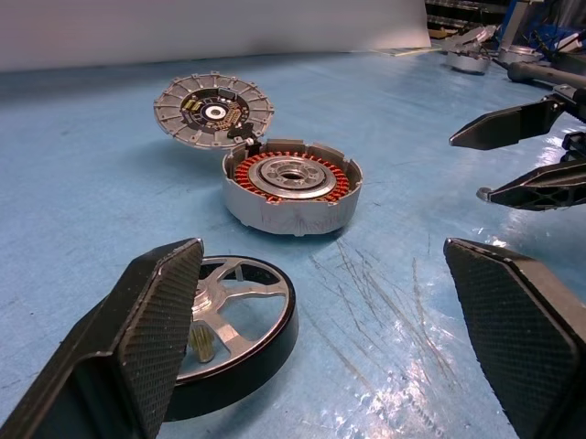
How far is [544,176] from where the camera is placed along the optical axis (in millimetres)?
199

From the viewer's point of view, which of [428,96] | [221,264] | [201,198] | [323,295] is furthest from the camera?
[428,96]

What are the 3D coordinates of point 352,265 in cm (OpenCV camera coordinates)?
(3.5, 2.6, 21.6)

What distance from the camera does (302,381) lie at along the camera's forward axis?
0.150 meters

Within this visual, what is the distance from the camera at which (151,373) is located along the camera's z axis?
0.070m

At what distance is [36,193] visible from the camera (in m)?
0.242

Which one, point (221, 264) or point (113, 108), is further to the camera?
point (113, 108)

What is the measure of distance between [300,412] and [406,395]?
0.151 ft

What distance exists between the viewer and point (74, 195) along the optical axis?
24.5 cm

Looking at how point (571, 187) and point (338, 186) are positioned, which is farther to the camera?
point (338, 186)

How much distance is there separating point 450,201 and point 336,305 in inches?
6.45

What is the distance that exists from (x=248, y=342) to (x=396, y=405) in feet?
0.230

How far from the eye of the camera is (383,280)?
20.8 cm

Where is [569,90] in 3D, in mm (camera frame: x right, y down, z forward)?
(205, -99, 264)

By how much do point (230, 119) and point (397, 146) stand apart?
0.612ft

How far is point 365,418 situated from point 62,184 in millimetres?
248

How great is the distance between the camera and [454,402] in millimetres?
149

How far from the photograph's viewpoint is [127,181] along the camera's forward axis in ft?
0.875

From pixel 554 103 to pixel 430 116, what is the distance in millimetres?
243

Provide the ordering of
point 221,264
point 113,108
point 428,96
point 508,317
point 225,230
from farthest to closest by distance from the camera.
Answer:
1. point 428,96
2. point 113,108
3. point 225,230
4. point 221,264
5. point 508,317

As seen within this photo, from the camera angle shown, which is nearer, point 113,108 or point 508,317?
point 508,317

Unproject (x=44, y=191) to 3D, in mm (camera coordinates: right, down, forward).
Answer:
(-173, -21, 245)

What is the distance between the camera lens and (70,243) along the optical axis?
0.205 m
